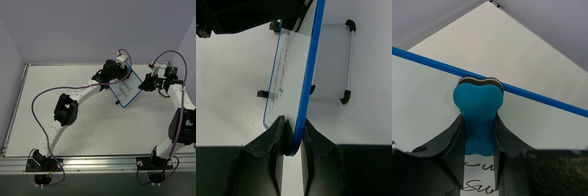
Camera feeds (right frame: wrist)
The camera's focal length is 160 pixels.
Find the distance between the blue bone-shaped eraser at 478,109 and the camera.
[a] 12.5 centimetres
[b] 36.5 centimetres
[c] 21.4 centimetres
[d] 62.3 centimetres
[a] 12.5 centimetres
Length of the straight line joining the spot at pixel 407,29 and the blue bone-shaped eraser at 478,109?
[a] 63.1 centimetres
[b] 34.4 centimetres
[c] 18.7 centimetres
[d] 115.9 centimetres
[b] 34.4 centimetres
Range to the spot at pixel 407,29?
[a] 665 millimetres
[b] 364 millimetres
[b] 364 millimetres
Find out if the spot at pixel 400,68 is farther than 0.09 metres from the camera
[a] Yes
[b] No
[a] Yes
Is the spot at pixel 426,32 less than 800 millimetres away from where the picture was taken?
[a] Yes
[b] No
[a] Yes
